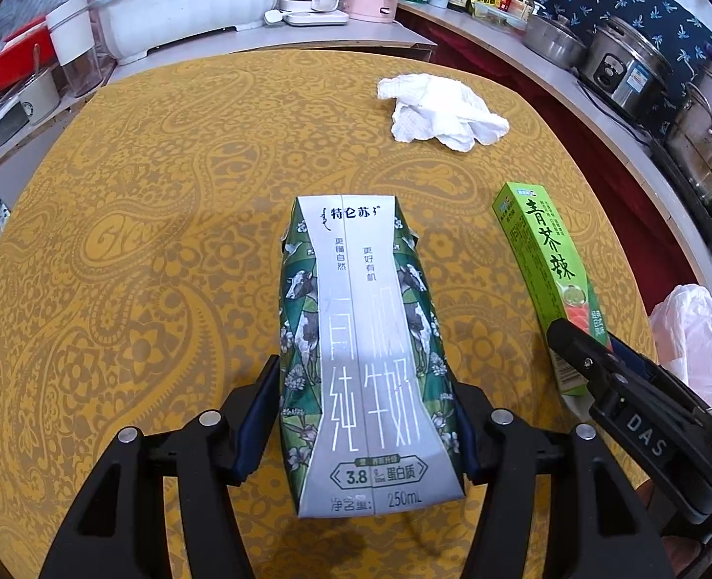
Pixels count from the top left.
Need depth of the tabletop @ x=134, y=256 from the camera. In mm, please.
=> approximately 156 mm
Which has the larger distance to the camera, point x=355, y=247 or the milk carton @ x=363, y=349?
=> point x=355, y=247
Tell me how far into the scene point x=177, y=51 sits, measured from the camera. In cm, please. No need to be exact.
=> approximately 36 cm
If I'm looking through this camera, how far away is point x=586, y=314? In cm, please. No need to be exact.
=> approximately 14 cm
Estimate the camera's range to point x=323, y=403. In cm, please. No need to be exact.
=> approximately 8 cm
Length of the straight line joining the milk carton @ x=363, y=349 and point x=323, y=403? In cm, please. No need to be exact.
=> approximately 2 cm
